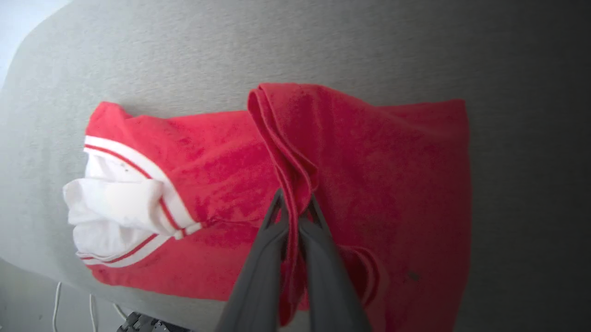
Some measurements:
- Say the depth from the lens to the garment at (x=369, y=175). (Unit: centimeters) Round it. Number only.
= 14
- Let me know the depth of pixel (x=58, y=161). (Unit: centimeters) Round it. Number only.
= 27
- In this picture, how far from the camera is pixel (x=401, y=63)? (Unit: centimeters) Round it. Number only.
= 15
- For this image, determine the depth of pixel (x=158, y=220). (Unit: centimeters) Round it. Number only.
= 17
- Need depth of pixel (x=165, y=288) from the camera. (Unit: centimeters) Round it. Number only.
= 19
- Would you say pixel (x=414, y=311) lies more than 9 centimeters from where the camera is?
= Yes.
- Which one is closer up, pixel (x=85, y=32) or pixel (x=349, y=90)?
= pixel (x=349, y=90)
